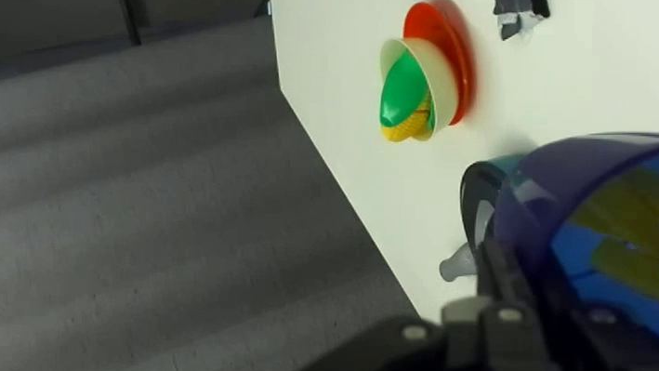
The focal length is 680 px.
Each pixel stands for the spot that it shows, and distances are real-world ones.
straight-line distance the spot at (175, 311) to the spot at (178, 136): 1.8 feet.
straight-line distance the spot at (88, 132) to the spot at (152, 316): 2.1 feet.
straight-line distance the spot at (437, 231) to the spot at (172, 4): 11.7 feet.
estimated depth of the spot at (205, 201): 5.3 feet.
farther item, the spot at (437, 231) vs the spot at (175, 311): The spot at (175, 311).
